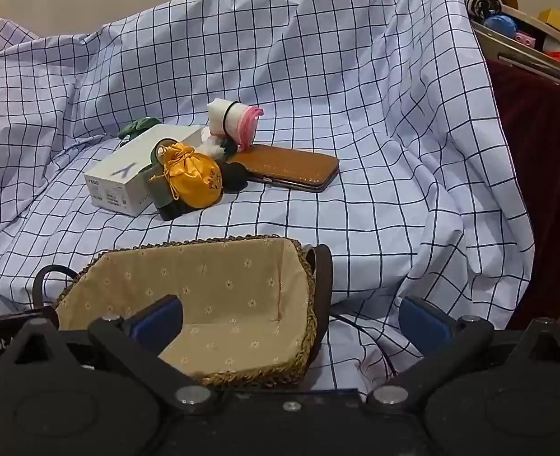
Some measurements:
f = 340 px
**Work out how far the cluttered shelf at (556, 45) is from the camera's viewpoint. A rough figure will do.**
33 cm

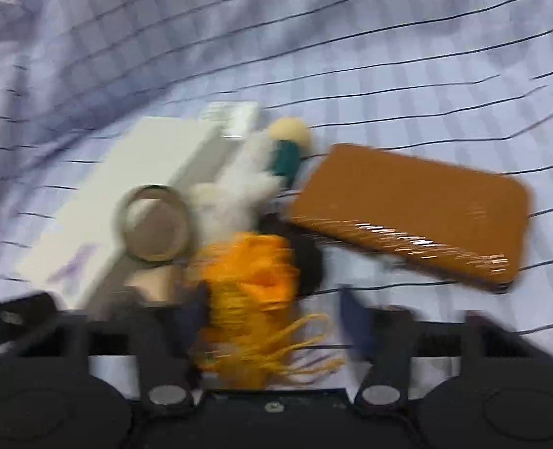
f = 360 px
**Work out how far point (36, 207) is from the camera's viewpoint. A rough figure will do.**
35 cm

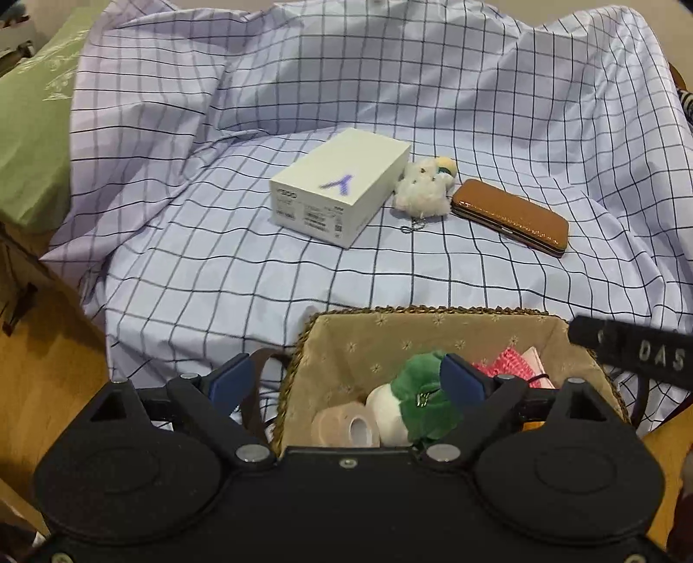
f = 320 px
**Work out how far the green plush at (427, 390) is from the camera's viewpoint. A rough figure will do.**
22 cm

